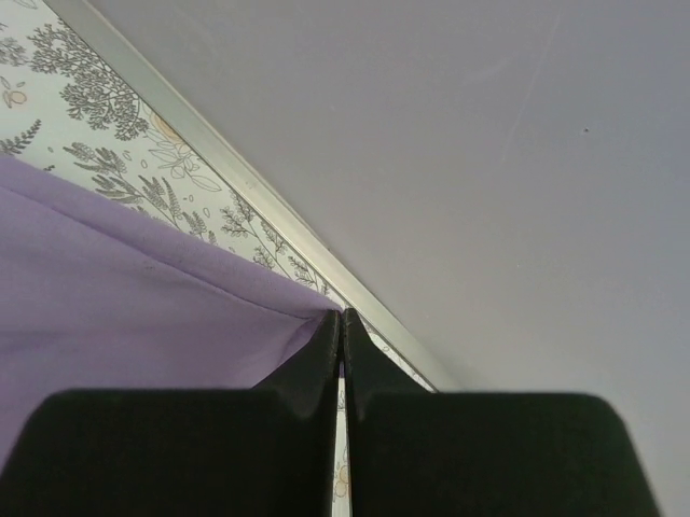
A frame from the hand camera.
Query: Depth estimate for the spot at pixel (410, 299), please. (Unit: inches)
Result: It's roughly 13.2in from the lens.
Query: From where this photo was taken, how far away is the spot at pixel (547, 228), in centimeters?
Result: I'd estimate 23.0cm.
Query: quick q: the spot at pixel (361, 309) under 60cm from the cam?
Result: yes
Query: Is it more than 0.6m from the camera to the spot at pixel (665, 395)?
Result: no
